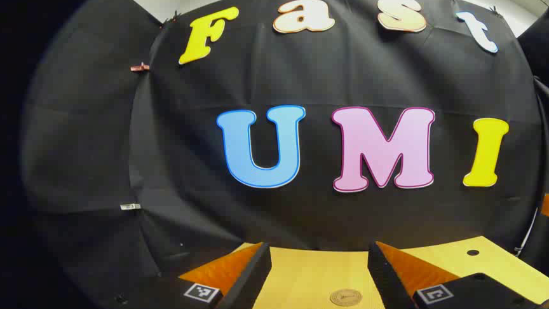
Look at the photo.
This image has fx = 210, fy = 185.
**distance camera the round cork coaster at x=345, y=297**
416 mm

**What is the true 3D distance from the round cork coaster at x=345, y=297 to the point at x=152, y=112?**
1093 mm

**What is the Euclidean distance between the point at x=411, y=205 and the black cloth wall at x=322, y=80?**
599 mm

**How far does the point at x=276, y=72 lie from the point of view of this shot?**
671 mm

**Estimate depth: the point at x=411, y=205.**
590 mm

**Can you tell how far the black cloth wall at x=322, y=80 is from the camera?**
629 mm

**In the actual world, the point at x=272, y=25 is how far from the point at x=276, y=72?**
249 mm

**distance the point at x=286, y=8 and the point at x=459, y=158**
953 mm

